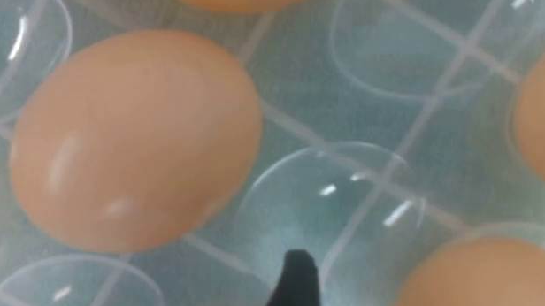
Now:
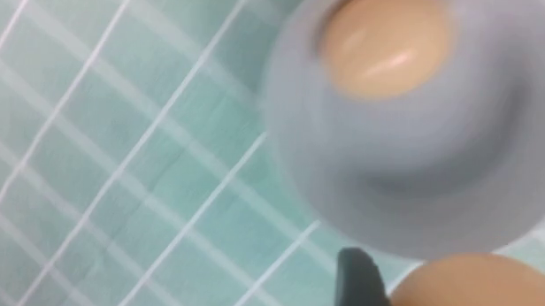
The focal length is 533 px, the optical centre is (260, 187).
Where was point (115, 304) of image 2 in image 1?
out of view
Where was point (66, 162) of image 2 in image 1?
out of view
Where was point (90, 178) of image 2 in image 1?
out of view
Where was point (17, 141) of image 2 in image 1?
out of view
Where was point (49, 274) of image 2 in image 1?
out of view
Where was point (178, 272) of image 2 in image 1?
out of view
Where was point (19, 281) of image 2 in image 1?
out of view
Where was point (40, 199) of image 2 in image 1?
out of view
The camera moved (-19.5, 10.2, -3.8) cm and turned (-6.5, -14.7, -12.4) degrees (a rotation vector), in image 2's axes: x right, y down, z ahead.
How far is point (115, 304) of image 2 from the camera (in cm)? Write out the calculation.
In image 1: out of view, so can't triangulate
Depth ≈ 31.3 cm
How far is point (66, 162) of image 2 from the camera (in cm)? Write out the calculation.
In image 1: out of view, so can't triangulate
Depth ≈ 30.4 cm
